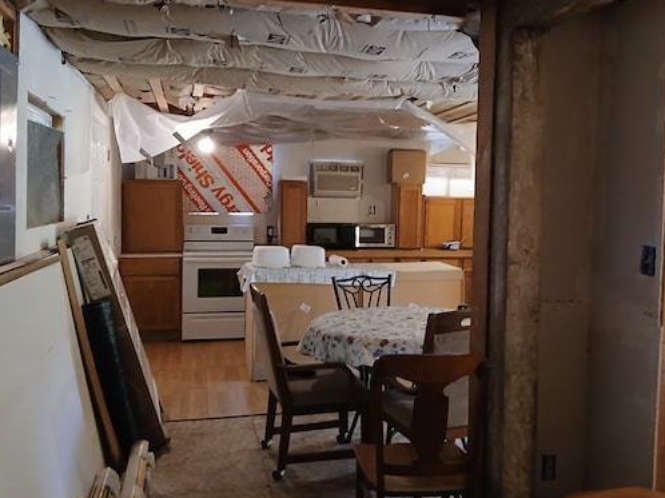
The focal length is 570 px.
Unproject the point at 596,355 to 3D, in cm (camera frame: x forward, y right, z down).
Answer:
(218, 102, 41)

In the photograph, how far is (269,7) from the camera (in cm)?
219

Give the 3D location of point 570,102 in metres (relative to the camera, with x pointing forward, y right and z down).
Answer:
(2.13, 0.91, -0.56)

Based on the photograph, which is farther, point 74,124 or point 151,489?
point 74,124

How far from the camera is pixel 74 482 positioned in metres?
2.38

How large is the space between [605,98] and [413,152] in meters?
4.67

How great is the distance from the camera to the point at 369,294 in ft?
15.8

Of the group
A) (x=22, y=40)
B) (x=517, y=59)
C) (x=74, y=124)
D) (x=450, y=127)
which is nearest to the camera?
(x=517, y=59)

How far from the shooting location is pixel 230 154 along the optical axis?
6509mm

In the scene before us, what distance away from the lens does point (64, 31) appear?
2.85m

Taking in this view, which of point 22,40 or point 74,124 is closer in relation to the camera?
point 22,40

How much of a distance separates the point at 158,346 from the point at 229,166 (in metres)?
2.14

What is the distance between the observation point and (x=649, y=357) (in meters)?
1.93

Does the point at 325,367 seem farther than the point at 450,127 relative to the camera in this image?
No

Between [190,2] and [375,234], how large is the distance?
178 inches

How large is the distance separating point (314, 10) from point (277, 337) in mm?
1713

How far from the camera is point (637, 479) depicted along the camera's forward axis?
197cm

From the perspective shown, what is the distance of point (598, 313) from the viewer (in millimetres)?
2159

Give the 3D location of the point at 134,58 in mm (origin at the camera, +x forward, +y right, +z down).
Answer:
(3010, -1045, -1008)

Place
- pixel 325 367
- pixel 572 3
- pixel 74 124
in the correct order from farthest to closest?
pixel 74 124 → pixel 325 367 → pixel 572 3

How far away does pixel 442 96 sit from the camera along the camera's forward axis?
3905 millimetres

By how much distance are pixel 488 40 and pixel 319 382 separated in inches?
77.8

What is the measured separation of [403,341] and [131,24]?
6.59 ft
